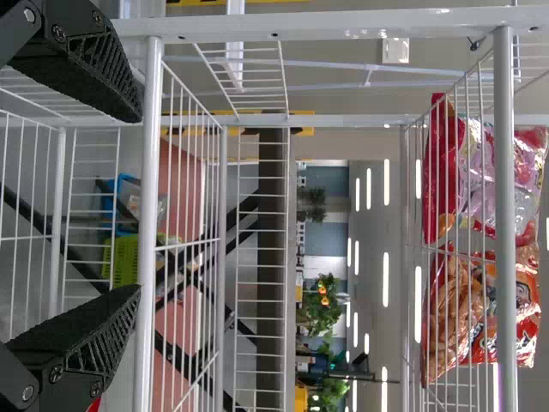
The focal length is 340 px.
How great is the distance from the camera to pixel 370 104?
1.488 metres

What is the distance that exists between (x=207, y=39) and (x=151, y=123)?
0.254 ft

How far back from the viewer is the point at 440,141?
35.8 centimetres

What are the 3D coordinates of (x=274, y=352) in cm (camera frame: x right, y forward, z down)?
(0.1, 47.4, 21.1)

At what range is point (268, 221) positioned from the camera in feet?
1.585

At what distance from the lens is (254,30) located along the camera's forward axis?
241mm

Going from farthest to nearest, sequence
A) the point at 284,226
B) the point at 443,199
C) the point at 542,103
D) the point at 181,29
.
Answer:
the point at 542,103
the point at 284,226
the point at 443,199
the point at 181,29

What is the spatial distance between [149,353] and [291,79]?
1468 millimetres

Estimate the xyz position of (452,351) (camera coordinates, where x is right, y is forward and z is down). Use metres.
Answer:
(0.191, 0.358, 0.160)

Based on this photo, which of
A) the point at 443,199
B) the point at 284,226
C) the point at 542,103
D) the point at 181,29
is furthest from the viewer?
the point at 542,103

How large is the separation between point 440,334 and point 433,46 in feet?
4.845

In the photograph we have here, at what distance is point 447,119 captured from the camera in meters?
0.337

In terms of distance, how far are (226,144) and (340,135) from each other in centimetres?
119.1

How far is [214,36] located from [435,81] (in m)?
1.455

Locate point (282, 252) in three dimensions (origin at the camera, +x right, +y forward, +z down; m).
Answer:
(0.012, 0.478, 0.071)

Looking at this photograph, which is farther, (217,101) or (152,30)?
(217,101)

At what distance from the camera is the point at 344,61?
4.955 ft

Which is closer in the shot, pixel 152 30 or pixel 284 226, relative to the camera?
pixel 152 30

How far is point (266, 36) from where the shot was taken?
253 mm

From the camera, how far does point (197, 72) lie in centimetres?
161.2

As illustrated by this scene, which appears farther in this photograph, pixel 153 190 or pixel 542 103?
pixel 542 103

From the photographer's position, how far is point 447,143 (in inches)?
13.16

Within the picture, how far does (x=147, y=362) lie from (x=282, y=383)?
0.285m
